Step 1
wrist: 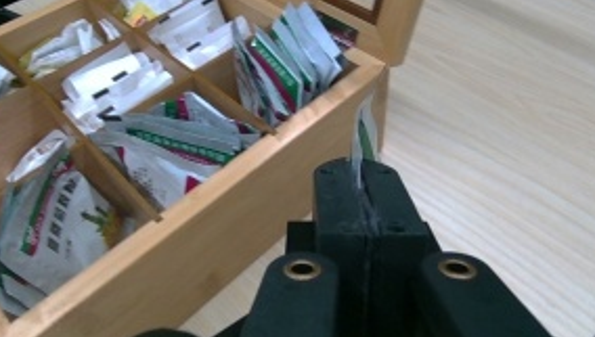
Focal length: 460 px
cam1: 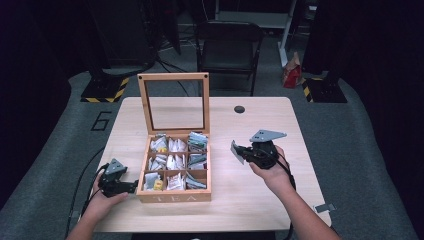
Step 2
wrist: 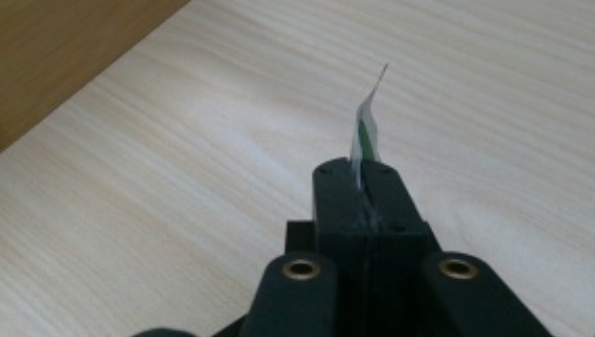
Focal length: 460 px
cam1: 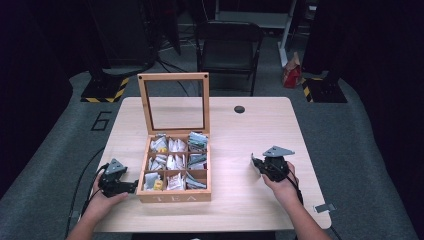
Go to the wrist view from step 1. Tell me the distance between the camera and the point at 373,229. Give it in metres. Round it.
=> That's 0.08m.
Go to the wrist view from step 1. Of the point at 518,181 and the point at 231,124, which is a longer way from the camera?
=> My answer is the point at 518,181.
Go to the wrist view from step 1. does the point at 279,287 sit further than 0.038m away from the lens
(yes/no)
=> yes
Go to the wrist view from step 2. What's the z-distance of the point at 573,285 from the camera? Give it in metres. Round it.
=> Estimated at 0.15m.
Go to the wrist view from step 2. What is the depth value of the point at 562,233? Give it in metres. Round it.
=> It's roughly 0.17m from the lens.
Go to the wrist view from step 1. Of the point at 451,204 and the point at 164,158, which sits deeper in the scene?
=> It would be the point at 451,204.
